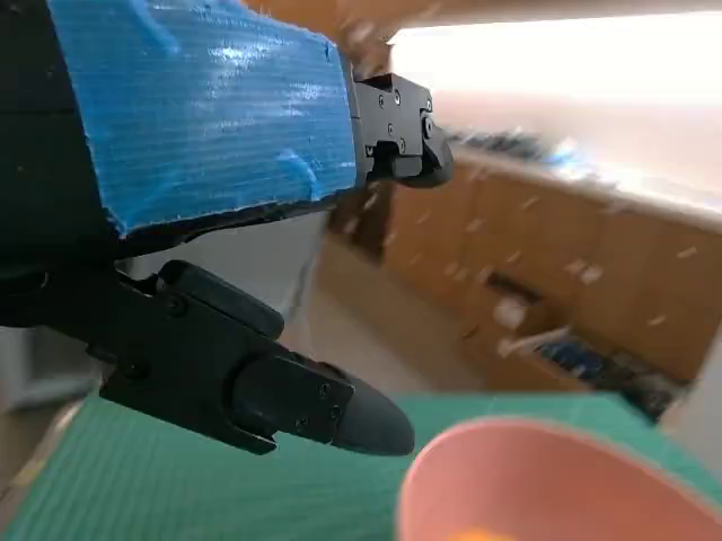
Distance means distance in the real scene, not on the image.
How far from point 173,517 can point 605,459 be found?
292 mm

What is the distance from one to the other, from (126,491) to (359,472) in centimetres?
17.2

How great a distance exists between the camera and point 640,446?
1.472 feet

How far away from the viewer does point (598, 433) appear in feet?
1.513

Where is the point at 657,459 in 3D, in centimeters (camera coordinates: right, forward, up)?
(29.5, 43.4, -18.4)

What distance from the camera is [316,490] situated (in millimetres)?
336

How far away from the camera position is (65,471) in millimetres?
312

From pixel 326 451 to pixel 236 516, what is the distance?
96 millimetres

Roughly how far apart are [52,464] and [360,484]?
0.743 ft

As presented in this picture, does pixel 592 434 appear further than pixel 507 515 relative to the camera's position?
Yes

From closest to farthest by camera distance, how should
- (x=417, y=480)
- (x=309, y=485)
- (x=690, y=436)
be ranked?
(x=417, y=480) → (x=309, y=485) → (x=690, y=436)

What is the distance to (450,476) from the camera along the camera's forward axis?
284 mm

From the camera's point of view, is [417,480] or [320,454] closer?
[417,480]

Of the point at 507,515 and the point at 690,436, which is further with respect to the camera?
the point at 690,436

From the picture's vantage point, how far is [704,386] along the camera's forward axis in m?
0.834

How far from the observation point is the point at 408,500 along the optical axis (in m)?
0.229

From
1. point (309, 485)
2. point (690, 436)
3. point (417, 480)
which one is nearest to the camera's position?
point (417, 480)

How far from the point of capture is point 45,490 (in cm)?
29.5

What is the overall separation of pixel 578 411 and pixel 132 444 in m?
0.448

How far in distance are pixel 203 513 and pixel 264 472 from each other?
5.5 cm

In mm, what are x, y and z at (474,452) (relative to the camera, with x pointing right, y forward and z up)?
(77, 296, -121)

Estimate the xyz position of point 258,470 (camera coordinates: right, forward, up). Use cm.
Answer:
(-7.9, 34.6, -15.5)

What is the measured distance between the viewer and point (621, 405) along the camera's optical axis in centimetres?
52.3
